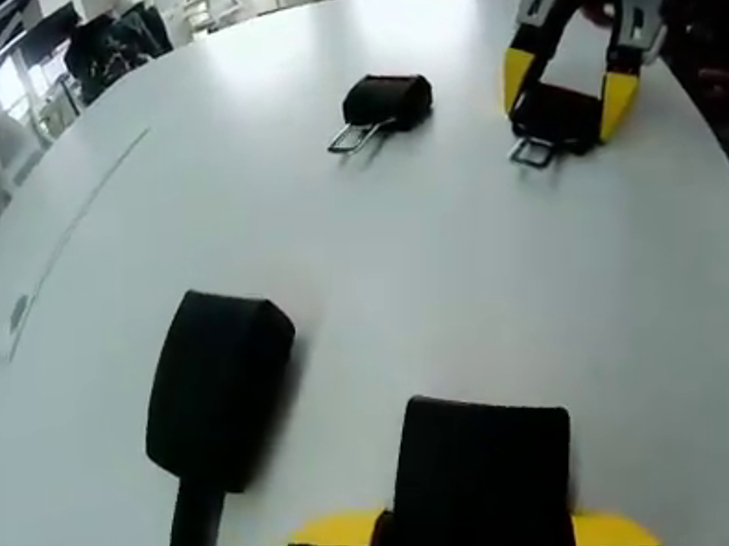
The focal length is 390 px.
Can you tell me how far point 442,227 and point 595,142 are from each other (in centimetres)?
11.6

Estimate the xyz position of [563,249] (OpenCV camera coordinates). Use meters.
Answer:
(0.089, -0.012, 0.160)

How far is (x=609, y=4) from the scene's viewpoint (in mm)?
203

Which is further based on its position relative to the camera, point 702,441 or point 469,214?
point 469,214

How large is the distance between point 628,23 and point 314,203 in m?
0.225

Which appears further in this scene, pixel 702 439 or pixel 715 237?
pixel 715 237

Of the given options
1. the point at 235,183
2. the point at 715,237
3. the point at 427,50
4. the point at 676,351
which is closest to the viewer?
the point at 676,351

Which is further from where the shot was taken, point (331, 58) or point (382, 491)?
point (331, 58)

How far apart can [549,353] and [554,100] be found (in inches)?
6.31

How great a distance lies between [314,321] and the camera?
0.170 metres

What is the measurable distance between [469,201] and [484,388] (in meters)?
0.098

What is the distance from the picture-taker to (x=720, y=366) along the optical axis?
0.354 feet

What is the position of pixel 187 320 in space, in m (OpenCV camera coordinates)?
(-0.074, 0.017, 0.150)

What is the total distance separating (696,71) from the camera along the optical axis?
379 mm

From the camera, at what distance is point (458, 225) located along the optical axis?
0.183 metres

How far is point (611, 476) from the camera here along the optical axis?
101 mm

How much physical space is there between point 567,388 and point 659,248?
9.1 cm

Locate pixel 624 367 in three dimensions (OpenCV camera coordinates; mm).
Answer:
(98, 35, 122)

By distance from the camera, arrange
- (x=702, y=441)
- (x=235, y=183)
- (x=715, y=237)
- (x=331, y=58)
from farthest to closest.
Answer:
(x=331, y=58) > (x=235, y=183) > (x=715, y=237) > (x=702, y=441)

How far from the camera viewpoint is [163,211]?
0.860 feet

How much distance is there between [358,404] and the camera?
143 mm

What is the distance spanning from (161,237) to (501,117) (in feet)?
0.781

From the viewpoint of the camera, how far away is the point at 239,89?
367 millimetres
